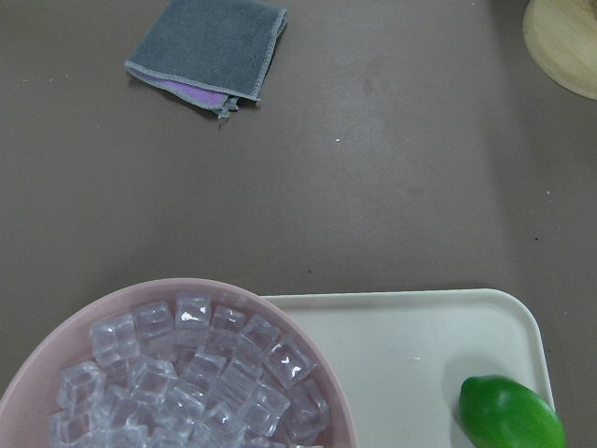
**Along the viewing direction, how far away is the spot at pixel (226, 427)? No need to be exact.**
26 cm

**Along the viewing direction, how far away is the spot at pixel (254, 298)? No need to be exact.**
25 cm

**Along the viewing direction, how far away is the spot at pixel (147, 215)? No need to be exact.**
38 cm

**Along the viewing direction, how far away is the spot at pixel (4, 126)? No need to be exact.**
41 cm

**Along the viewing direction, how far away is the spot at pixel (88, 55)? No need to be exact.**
44 cm

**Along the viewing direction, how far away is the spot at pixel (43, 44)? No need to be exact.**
45 cm

